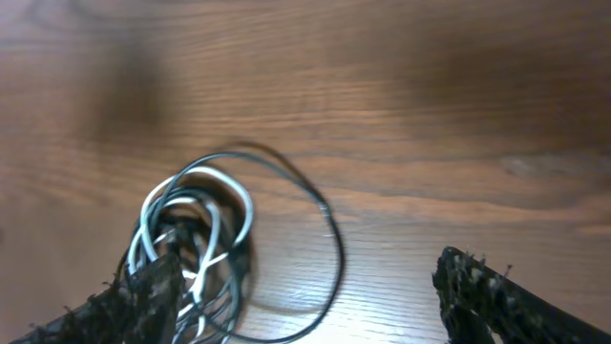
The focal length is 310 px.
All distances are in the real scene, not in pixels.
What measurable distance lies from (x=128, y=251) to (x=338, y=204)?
22.0 centimetres

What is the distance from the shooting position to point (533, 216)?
206 mm

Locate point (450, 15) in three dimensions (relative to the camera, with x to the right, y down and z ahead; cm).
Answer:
(11.3, -11.8, 23.5)

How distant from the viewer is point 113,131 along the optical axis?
34.3 centimetres

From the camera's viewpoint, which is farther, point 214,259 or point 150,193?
point 150,193

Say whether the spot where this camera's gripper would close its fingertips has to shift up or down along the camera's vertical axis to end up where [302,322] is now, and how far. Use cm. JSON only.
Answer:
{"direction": "down", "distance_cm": 9.0}

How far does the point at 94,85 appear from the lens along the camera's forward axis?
1.180ft

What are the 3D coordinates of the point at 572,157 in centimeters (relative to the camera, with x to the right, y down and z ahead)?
(17.8, -0.9, 20.2)

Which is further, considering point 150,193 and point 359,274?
point 150,193

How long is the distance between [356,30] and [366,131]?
0.285 ft

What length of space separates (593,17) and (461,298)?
241 mm

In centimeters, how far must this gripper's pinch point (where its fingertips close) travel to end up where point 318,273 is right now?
16.6

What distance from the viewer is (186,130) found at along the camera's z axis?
30.9 cm

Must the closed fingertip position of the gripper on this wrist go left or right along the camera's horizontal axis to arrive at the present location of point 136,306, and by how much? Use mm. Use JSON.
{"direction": "left", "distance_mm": 37}

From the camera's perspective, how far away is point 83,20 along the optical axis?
0.38 m

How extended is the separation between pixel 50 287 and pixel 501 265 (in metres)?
0.46

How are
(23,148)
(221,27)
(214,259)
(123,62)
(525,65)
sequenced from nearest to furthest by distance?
(525,65), (214,259), (221,27), (123,62), (23,148)

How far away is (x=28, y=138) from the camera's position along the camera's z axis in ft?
1.29

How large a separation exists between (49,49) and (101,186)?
0.21m

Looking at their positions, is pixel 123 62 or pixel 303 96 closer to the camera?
pixel 303 96

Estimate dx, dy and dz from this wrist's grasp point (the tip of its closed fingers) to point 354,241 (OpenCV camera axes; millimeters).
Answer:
(41, 21, 150)

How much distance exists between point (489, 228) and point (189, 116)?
0.28 metres

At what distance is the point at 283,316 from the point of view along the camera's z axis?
0.851ft

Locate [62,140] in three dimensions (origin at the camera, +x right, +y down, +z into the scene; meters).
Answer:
(-0.290, -0.036, 0.371)

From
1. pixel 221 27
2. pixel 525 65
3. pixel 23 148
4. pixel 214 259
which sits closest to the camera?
pixel 525 65

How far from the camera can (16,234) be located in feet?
1.26

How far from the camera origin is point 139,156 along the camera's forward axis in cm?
32.7
